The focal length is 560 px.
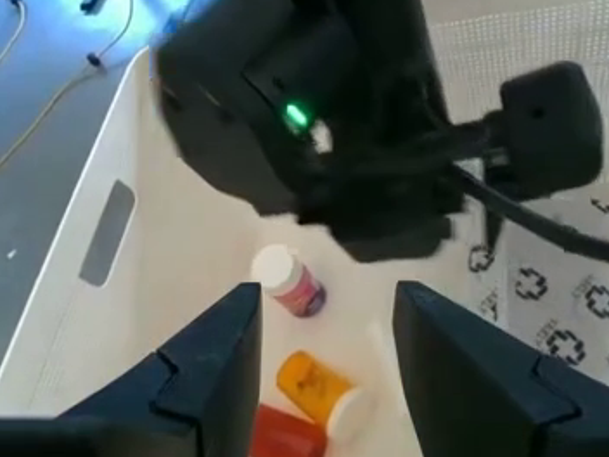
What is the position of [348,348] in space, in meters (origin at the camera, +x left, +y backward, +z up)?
(-0.036, -0.481, -0.101)

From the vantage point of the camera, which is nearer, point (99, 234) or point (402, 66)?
point (402, 66)

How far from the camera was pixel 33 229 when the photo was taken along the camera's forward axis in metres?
2.04

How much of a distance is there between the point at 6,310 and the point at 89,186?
1.79 m

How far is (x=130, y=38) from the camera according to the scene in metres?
2.39

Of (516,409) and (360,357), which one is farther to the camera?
(360,357)

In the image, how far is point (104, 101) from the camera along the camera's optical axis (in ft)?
7.36

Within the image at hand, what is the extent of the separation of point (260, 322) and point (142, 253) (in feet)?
1.12

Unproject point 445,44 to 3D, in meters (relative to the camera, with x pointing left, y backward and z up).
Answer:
(-0.089, -0.362, 0.118)

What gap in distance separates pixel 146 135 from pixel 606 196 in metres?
0.35

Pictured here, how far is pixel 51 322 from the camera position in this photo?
0.35 metres

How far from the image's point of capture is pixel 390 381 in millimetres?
455

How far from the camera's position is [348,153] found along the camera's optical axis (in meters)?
0.23

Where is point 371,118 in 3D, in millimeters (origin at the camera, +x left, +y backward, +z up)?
(-27, -230, 45)

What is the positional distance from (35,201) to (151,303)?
193.4 centimetres

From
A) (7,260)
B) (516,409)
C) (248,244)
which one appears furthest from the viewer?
(7,260)

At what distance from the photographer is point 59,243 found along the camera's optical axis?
0.35m

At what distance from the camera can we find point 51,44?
262.0 centimetres

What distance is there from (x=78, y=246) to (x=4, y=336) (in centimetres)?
175.1

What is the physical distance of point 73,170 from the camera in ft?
6.94

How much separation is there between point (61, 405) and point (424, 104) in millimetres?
290

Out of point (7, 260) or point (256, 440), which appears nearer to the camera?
point (256, 440)

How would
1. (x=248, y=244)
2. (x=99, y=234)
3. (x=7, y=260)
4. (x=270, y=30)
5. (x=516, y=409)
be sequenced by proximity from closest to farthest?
(x=516, y=409) → (x=270, y=30) → (x=99, y=234) → (x=248, y=244) → (x=7, y=260)
